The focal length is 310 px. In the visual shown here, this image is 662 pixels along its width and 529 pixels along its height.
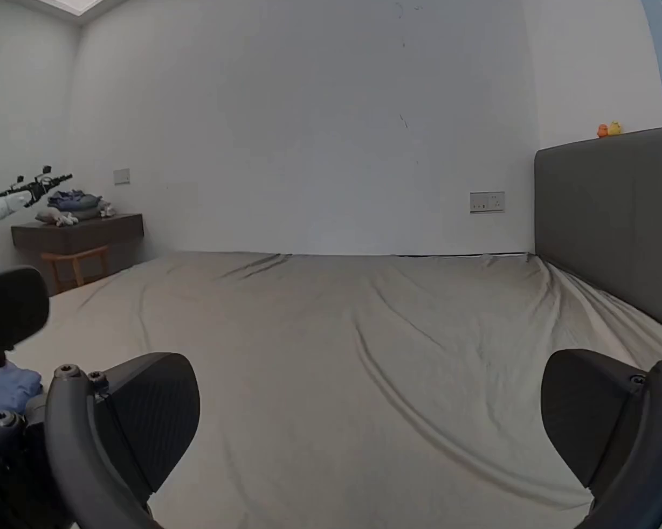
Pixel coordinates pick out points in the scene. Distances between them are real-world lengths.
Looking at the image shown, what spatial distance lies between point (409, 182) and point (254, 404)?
1.143 m

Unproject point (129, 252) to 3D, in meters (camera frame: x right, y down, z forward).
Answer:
(-1.364, -0.024, 1.805)

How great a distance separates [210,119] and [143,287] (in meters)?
0.930

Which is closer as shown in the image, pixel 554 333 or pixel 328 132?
pixel 554 333

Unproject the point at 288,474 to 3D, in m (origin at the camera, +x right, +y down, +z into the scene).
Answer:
(-0.066, 0.293, 0.367)

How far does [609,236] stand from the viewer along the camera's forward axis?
2.139ft

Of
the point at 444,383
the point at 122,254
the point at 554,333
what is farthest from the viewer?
the point at 122,254

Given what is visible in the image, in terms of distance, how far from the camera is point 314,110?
4.349 ft

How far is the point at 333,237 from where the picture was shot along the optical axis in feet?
4.838

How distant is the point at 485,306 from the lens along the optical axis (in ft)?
2.657

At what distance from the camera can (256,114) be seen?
4.549ft

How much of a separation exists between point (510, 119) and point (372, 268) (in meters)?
0.951

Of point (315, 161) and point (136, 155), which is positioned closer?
point (315, 161)

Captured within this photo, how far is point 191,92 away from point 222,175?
1.736 feet

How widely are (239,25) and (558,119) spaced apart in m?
1.671

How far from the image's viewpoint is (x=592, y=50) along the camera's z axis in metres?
0.574

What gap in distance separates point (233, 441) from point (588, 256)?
3.626ft

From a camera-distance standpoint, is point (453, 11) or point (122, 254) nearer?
point (453, 11)

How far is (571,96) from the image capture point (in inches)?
30.87

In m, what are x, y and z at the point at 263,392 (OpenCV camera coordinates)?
(-0.131, 0.244, 0.550)

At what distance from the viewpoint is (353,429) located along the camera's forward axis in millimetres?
449

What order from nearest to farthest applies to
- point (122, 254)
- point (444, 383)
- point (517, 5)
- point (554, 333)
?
1. point (444, 383)
2. point (554, 333)
3. point (517, 5)
4. point (122, 254)

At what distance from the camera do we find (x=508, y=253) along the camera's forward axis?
1.311m
